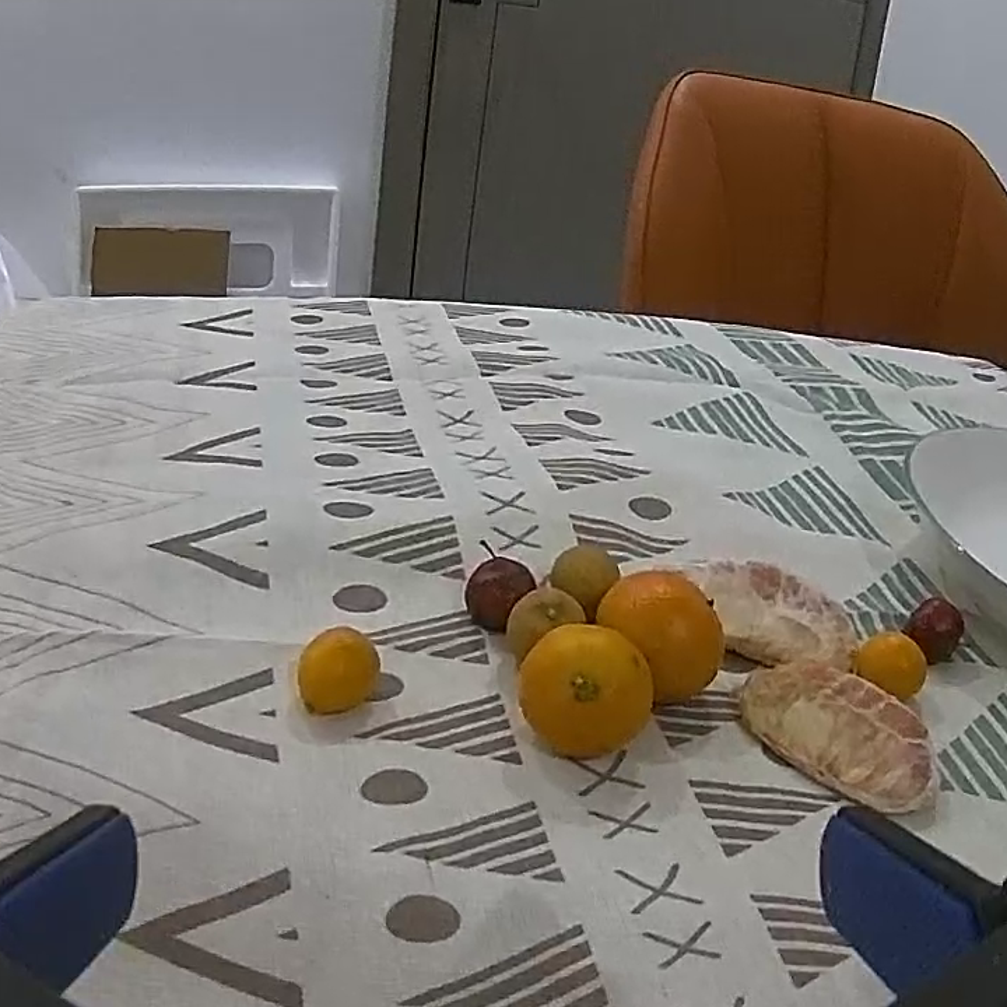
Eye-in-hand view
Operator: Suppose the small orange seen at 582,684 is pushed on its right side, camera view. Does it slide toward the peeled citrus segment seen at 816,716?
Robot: no
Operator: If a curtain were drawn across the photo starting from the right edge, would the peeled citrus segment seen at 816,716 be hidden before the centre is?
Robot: yes
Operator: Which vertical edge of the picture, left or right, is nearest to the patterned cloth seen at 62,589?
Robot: left
